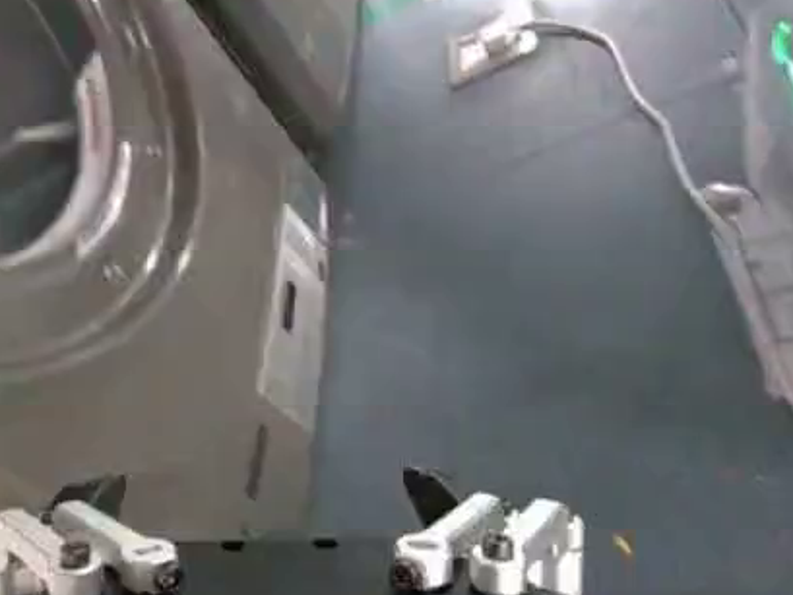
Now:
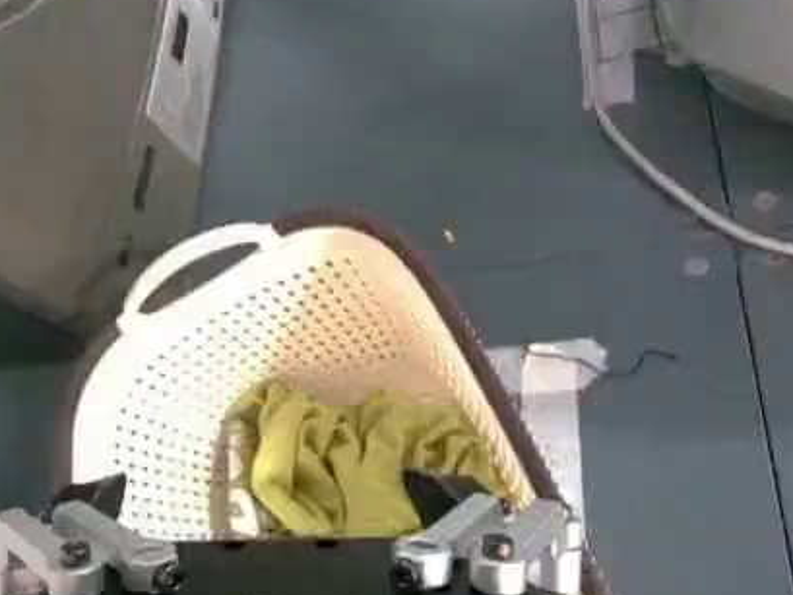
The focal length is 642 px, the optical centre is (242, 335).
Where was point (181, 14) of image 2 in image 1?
[288, 284]
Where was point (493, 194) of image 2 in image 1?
[672, 498]
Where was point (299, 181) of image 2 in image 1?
[426, 460]
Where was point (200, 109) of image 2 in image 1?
[311, 375]
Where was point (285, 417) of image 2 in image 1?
out of view
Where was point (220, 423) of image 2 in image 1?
out of view
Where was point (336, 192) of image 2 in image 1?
[472, 478]
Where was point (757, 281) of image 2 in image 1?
out of view
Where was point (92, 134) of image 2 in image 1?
[206, 426]
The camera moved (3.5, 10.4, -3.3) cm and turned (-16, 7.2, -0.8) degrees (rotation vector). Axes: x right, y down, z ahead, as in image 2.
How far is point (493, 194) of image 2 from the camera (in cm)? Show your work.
In image 1: (672, 498)
Lens distortion: small
Without the rotation = (672, 498) rotated by (16, -7.2, 0.8) degrees = (552, 315)
Disparity in y = 315 - 194 = 121 px
Pixels from centre = 315 - 335 = -20 px
Depth = (focal length * move down - pixels from centre * move ahead) / disparity = (642 * 10.4 - (-20) * (-3.3)) / 121 = (6676.8 - 66) / 121 = 6610.8 / 121 = 54.6 cm
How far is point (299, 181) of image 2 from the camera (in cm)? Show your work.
In image 1: (426, 460)
Lens distortion: small
Without the rotation = (426, 460) rotated by (16, -7.2, 0.8) degrees = (338, 280)
Disparity in y = 280 - 181 = 99 px
Pixels from centre = 280 - 335 = -55 px
Depth = (focal length * move down - pixels from centre * move ahead) / disparity = (642 * 10.4 - (-55) * (-3.3)) / 99 = (6676.8 - 181.5) / 99 = 6495.3 / 99 = 65.6 cm
